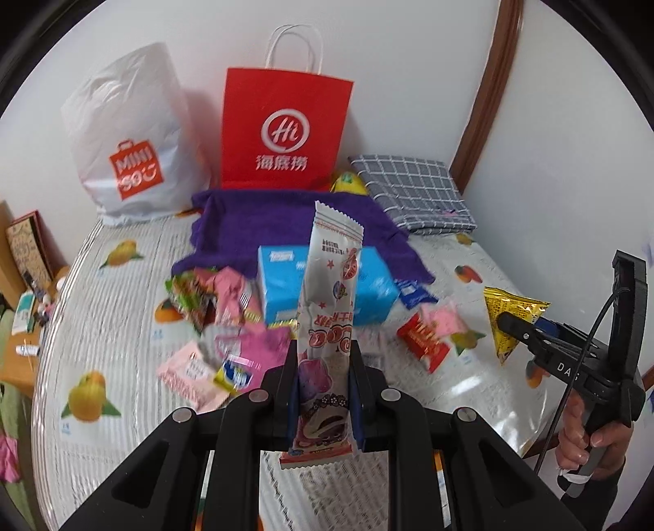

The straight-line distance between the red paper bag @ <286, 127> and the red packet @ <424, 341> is 0.41 metres.
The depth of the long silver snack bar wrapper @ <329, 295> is 0.09 metres.
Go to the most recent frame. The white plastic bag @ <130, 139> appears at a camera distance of 0.26 metres.
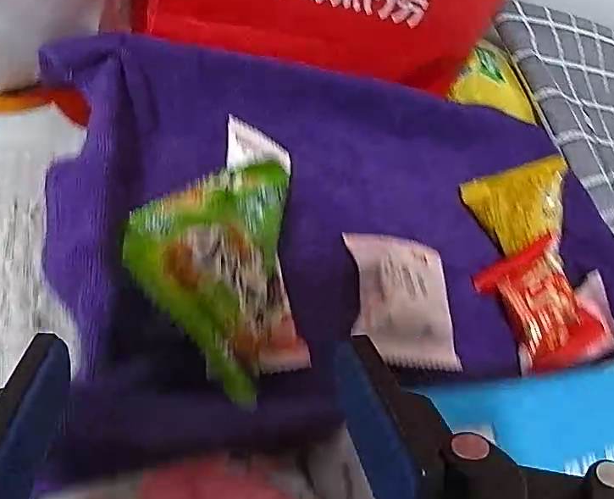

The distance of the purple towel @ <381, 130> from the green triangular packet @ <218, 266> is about 0.21 metres.
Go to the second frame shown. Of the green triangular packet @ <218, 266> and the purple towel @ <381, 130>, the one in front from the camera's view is the green triangular packet.
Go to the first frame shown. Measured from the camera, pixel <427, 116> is 0.54 metres away.
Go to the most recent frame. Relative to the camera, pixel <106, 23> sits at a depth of 0.27 metres.
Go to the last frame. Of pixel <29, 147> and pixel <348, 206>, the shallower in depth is pixel <29, 147>.
